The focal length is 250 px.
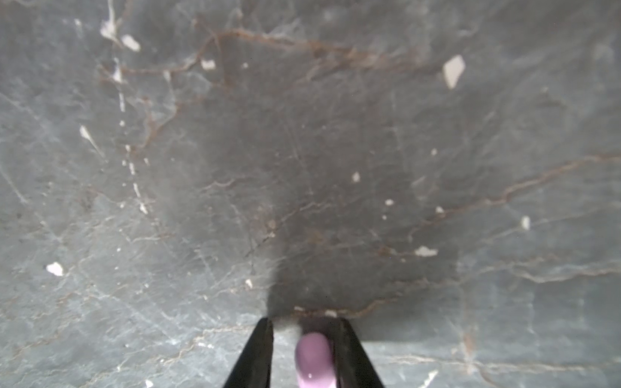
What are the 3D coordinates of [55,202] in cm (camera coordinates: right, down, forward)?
(-9.2, 0.3, 8.9)

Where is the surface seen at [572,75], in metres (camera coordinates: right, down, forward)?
(0.058, -0.024, 0.056)

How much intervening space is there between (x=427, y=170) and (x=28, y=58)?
115 mm

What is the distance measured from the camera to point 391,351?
98mm

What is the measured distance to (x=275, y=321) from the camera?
0.100 meters

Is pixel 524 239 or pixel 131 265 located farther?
pixel 131 265

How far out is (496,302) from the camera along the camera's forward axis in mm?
83

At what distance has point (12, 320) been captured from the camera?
124 mm

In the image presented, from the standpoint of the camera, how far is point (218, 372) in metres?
0.118

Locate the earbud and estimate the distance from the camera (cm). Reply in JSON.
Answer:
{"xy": [313, 363], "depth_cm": 9.4}

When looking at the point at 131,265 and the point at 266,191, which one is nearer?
the point at 266,191

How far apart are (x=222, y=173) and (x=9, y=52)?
6.7cm

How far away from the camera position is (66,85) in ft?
0.230

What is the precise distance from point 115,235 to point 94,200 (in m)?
0.014

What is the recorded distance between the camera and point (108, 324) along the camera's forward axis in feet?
0.376

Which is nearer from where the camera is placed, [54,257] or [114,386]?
[54,257]

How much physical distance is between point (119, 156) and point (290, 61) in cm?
6.1

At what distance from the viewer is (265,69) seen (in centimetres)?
6.3

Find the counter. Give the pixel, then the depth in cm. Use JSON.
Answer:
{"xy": [348, 157], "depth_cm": 6.9}
